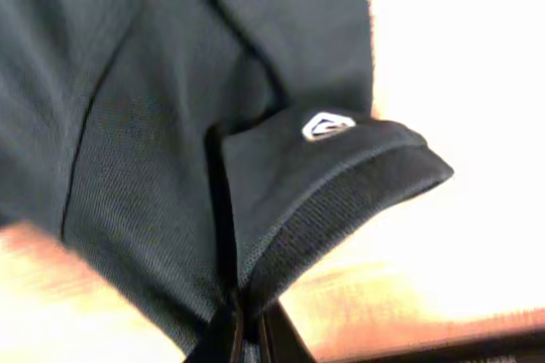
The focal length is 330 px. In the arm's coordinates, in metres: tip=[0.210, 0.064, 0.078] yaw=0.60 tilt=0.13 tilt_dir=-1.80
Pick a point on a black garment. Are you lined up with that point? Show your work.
Black garment: pixel (125, 107)
Going straight down, the gripper lands at: (273, 162)
Error right in the image: about -0.082 m
Error up in the image: about 0.024 m
Image right, in the arm's axes = (cos(yaw), sin(yaw)) = (cos(0.60), sin(0.60)) = (0.825, 0.565)
Image up, in the arm's axes = (-sin(yaw), cos(yaw)) = (-0.565, 0.825)
Move = error right * image right + error up * image up = -0.082 * (0.825, 0.565) + 0.024 * (-0.565, 0.825) = (-0.081, -0.027) m
Goal = tip + move = (0.210, 0.064) + (-0.081, -0.027) = (0.129, 0.037) m
Distance to move = sqrt((-0.081)^2 + (-0.027)^2) = 0.085 m
Lined up (within 0.02 m)? 0.085 >= 0.02, so no
